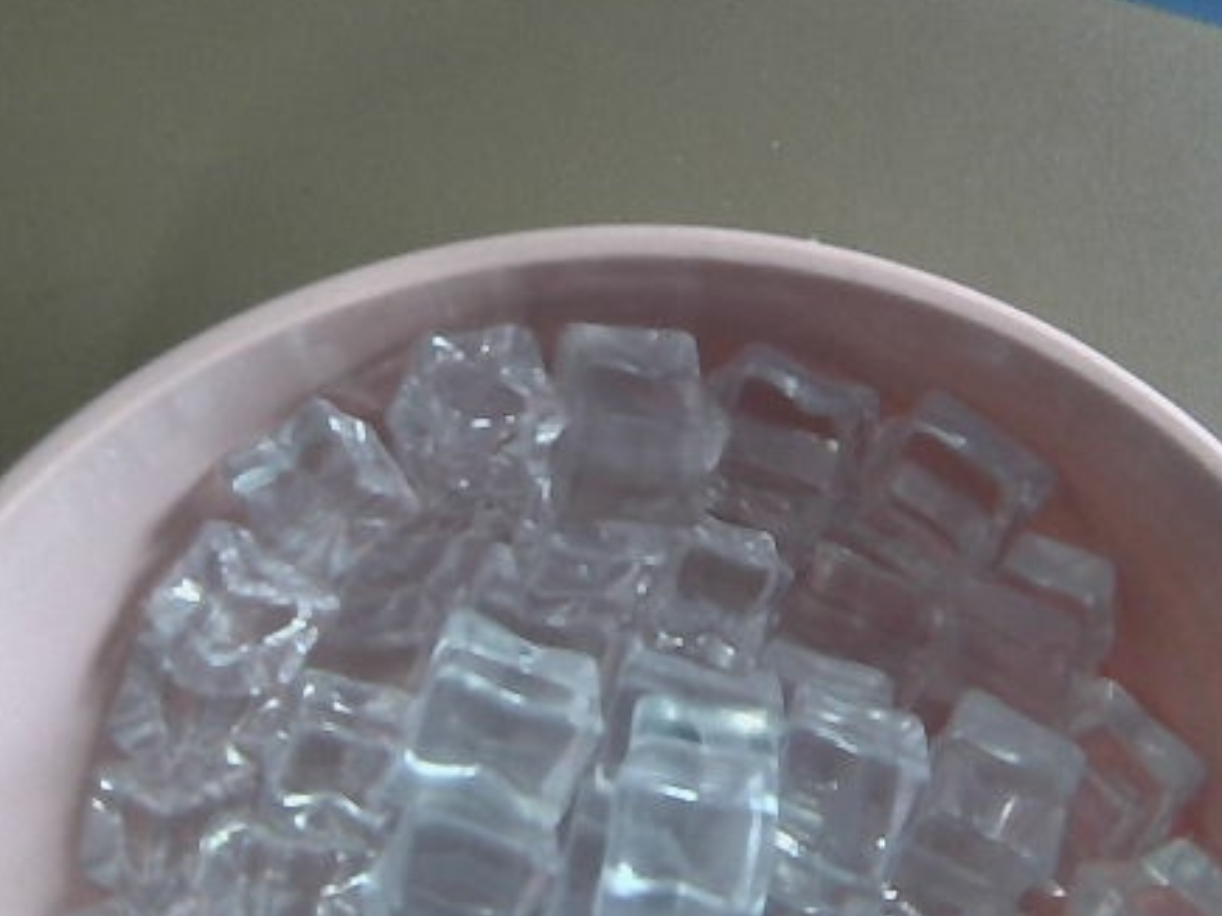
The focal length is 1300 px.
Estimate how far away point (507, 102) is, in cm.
23.9
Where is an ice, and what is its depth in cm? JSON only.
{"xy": [689, 835], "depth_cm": 18.6}
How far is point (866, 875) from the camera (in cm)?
19.2
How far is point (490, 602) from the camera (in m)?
0.19
